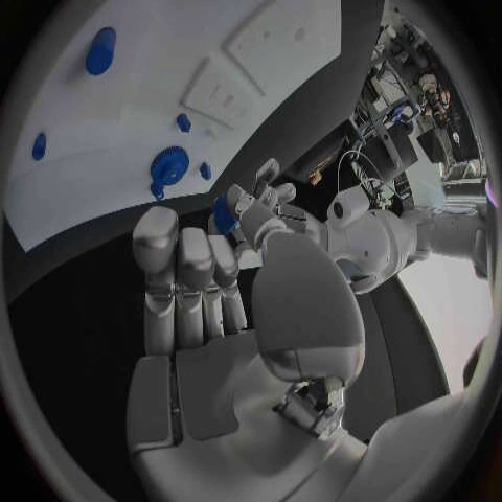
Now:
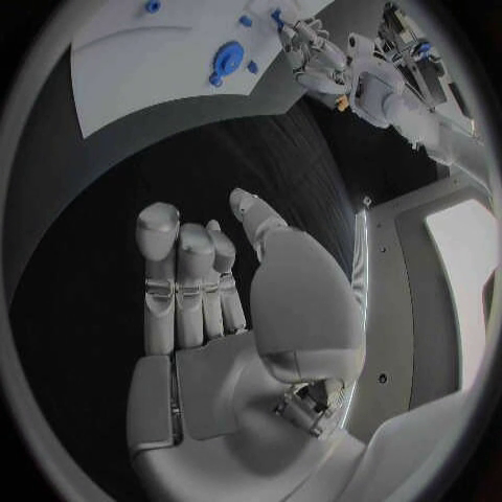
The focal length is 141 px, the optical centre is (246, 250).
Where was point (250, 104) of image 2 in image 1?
[212, 197]
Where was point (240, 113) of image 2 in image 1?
[200, 206]
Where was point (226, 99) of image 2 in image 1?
[180, 199]
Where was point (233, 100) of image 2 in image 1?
[190, 198]
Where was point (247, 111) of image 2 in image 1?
[209, 203]
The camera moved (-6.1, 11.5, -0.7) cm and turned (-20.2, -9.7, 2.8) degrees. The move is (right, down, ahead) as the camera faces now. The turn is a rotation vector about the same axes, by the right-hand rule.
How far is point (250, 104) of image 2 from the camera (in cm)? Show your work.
In image 1: (212, 197)
Lens distortion: too large to triangulate
Depth by eye ~ 35.9 cm
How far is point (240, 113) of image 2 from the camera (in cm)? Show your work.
In image 1: (200, 206)
Lens distortion: too large to triangulate
Depth by eye ~ 37.6 cm
